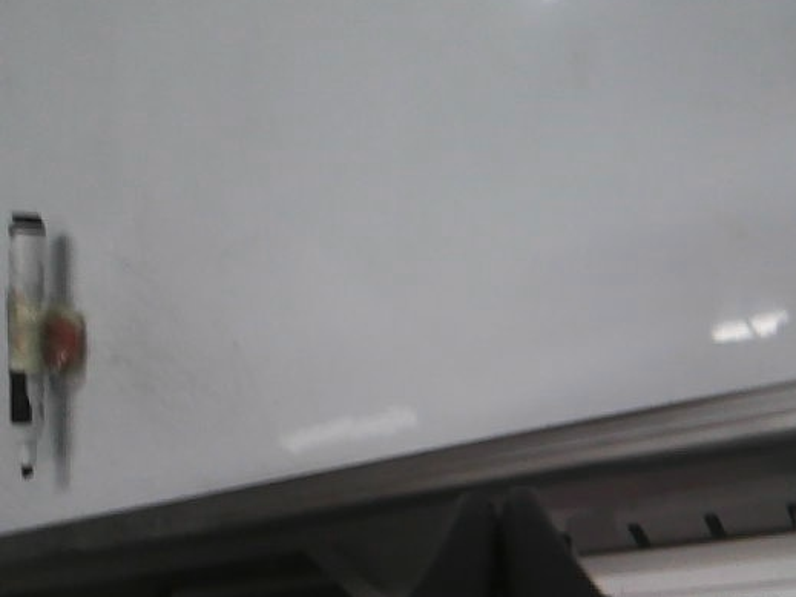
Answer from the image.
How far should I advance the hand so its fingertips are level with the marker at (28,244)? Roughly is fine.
11 inches
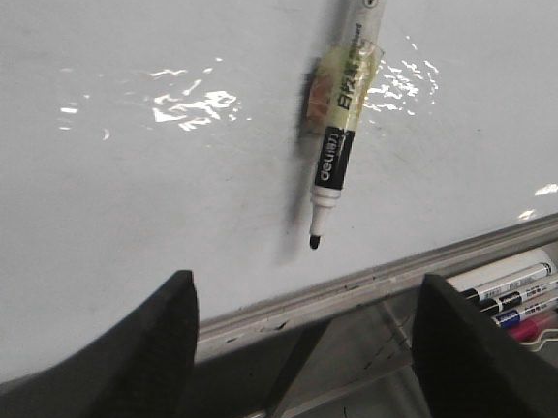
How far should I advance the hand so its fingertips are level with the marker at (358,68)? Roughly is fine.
5 inches
